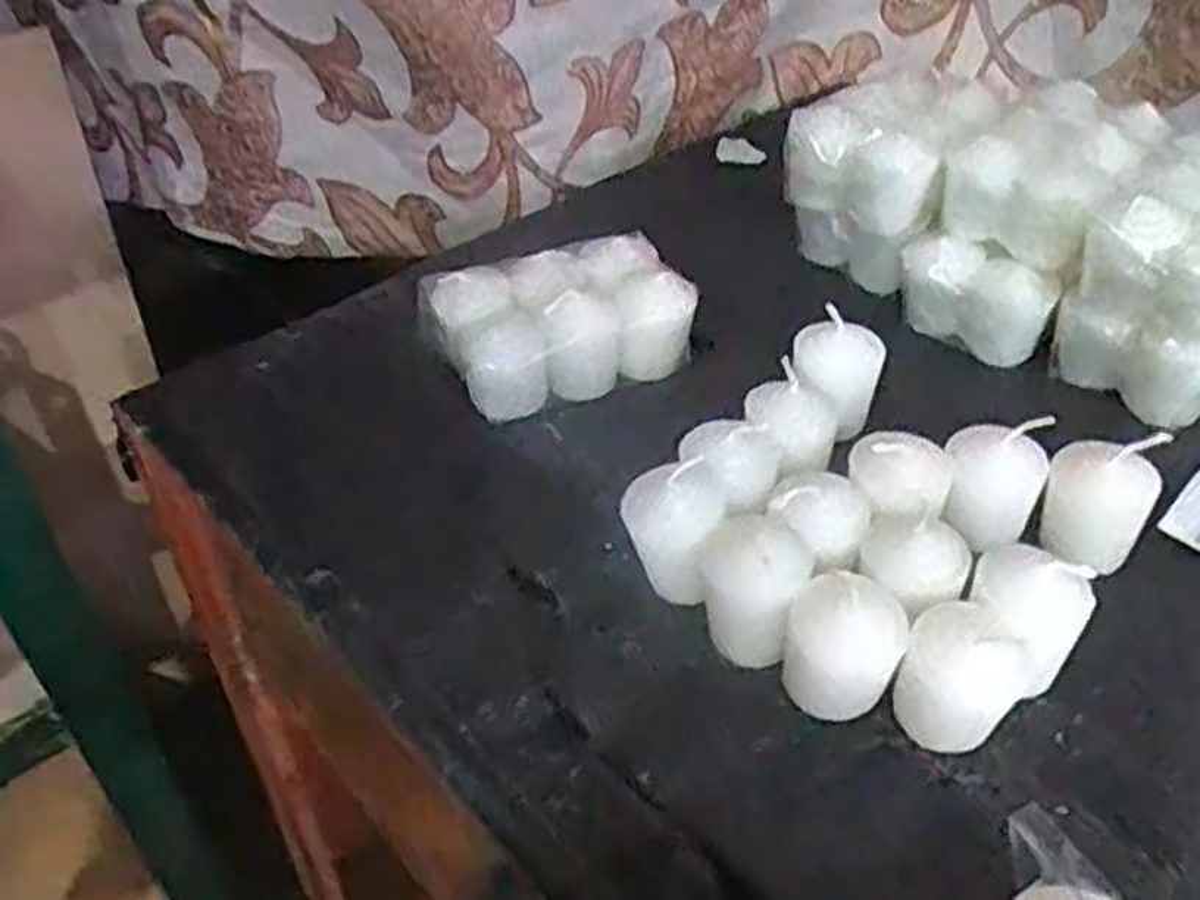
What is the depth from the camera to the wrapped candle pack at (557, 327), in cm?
49.7
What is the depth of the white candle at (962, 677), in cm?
34.1
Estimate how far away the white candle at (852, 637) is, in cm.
35.2
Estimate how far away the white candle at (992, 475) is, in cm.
40.2
